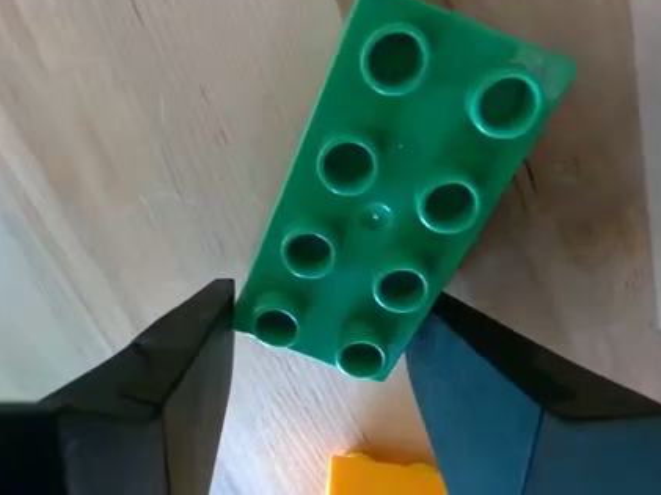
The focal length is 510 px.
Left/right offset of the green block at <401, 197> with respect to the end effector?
Right 0.8 cm

